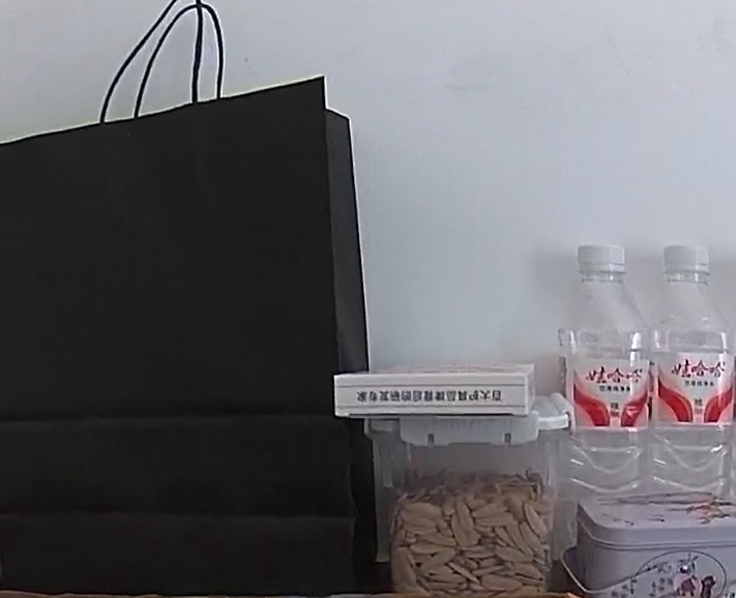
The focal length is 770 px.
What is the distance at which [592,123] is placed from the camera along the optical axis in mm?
538

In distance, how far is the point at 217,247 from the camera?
46.2 cm

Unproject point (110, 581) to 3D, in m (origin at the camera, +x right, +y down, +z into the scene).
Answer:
(-0.172, 0.182, 0.464)

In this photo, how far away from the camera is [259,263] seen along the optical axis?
0.456m

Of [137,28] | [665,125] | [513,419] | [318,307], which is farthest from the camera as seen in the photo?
[137,28]

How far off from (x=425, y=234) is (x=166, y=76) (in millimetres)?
235

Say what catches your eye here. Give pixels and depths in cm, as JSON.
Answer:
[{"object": "seed jar", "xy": [472, 540], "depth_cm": 42.6}, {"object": "tin", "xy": [664, 561], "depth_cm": 39.7}]

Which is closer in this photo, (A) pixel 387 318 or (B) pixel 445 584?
(B) pixel 445 584

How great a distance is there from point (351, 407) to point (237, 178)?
16.6cm

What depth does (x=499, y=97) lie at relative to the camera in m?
0.548

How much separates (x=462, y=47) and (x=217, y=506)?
369 mm

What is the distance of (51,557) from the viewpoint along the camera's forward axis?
47.3 centimetres

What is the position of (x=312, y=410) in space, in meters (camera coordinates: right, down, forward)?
(-0.033, 0.065, 0.446)

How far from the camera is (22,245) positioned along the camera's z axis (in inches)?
19.14

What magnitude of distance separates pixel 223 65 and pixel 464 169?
0.188m

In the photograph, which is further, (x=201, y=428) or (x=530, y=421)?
(x=201, y=428)

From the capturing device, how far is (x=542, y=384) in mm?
539

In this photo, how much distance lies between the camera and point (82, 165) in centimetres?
48.7
